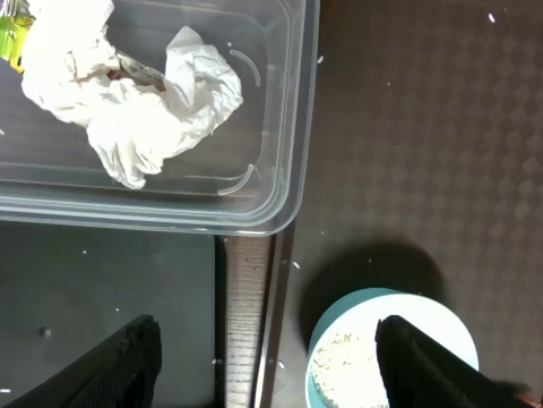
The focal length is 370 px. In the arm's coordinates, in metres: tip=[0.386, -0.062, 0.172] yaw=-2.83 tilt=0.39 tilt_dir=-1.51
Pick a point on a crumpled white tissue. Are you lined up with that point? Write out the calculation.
Crumpled white tissue: pixel (139, 96)
Spot straight below the gripper: (241, 230)
Error right in the image ≈ -0.057 m
Error up in the image ≈ 0.083 m
Image right, in the arm's axes = (cos(yaw), sin(yaw)) = (cos(-2.83), sin(-2.83)) = (-0.952, -0.307)
Image up, in the arm's axes = (-sin(yaw), cos(yaw)) = (0.307, -0.952)
Move = error right · image right + error up · image up = -0.057 · (-0.952, -0.307) + 0.083 · (0.307, -0.952) = (0.080, -0.062) m
Target = tip + move = (0.386, -0.062) + (0.080, -0.062) = (0.466, -0.124) m
Length of the move = √(0.080² + (-0.062)²) = 0.101 m
Lined up (within 0.02 m)? 0.101 ≥ 0.02, so no
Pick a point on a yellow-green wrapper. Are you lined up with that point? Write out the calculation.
Yellow-green wrapper: pixel (10, 33)
Spot straight below the gripper: (241, 230)
Error right in the image ≈ -0.140 m
Error up in the image ≈ 0.124 m
Image right, in the arm's axes = (cos(yaw), sin(yaw)) = (cos(-2.83), sin(-2.83)) = (-0.952, -0.307)
Image up, in the arm's axes = (-sin(yaw), cos(yaw)) = (0.307, -0.952)
Move = error right · image right + error up · image up = -0.140 · (-0.952, -0.307) + 0.124 · (0.307, -0.952) = (0.171, -0.075) m
Target = tip + move = (0.386, -0.062) + (0.171, -0.075) = (0.557, -0.137) m
Length of the move = √(0.171² + (-0.075)²) = 0.187 m
Lined up (within 0.02 m)? 0.187 ≥ 0.02, so no
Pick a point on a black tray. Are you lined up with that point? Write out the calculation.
Black tray: pixel (27, 306)
Spot straight below the gripper: (241, 230)
Error right in the image ≈ -0.155 m
Error up in the image ≈ -0.056 m
Image right, in the arm's axes = (cos(yaw), sin(yaw)) = (cos(-2.83), sin(-2.83)) = (-0.952, -0.307)
Image up, in the arm's axes = (-sin(yaw), cos(yaw)) = (0.307, -0.952)
Move = error right · image right + error up · image up = -0.155 · (-0.952, -0.307) + (-0.056) · (0.307, -0.952) = (0.130, 0.101) m
Target = tip + move = (0.386, -0.062) + (0.130, 0.101) = (0.516, 0.039) m
Length of the move = √(0.130² + 0.101²) = 0.165 m
Lined up (within 0.02 m)? 0.165 ≥ 0.02, so no
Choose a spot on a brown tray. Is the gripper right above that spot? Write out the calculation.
Brown tray: pixel (446, 135)
Spot straight below the gripper: (241, 230)
Error right in the image ≈ 0.154 m
Error up in the image ≈ 0.072 m
Image right, in the arm's axes = (cos(yaw), sin(yaw)) = (cos(-2.83), sin(-2.83)) = (-0.952, -0.307)
Image up, in the arm's axes = (-sin(yaw), cos(yaw)) = (0.307, -0.952)
Move = error right · image right + error up · image up = 0.154 · (-0.952, -0.307) + 0.072 · (0.307, -0.952) = (-0.125, -0.116) m
Target = tip + move = (0.386, -0.062) + (-0.125, -0.116) = (0.261, -0.178) m
Length of the move = √((-0.125)² + (-0.116)²) = 0.171 m
Lined up (within 0.02 m)? 0.171 ≥ 0.02, so no
